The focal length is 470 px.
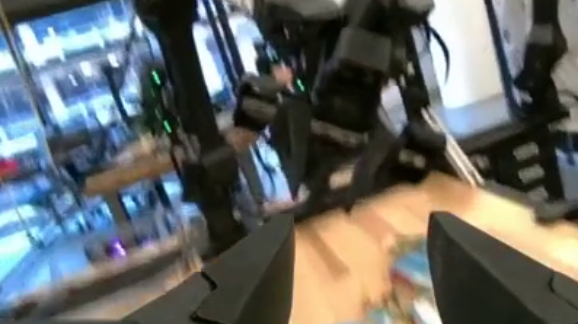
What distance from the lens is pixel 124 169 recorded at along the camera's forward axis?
6.681 ft

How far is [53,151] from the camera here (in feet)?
13.018

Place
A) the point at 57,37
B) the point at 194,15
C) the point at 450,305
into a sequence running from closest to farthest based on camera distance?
the point at 450,305 → the point at 194,15 → the point at 57,37

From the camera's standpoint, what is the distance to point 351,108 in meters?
0.406

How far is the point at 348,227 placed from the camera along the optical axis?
702 millimetres

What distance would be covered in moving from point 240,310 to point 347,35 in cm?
36.5

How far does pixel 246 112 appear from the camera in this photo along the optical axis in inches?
16.91

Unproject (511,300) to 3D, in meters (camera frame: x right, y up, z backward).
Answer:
(0.032, -0.020, -0.066)

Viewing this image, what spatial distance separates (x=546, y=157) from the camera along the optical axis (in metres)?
0.800

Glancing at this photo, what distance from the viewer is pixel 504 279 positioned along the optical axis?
0.229ft

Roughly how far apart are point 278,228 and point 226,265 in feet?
0.061

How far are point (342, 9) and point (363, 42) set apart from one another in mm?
76

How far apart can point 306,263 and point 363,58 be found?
33.5 centimetres

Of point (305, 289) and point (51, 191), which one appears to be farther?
point (51, 191)

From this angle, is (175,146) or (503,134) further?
(503,134)

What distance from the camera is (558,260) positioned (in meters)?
0.448

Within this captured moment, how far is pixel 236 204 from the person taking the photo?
0.742m

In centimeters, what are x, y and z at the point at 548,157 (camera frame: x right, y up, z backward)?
(45.8, 0.8, -79.9)

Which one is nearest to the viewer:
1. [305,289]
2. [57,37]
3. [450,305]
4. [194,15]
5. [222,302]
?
[222,302]

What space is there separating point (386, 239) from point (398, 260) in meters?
0.092

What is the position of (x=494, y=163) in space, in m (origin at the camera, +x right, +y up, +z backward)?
(0.356, -0.003, -0.792)

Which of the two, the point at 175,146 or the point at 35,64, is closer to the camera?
the point at 175,146

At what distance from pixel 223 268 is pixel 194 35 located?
0.629 metres
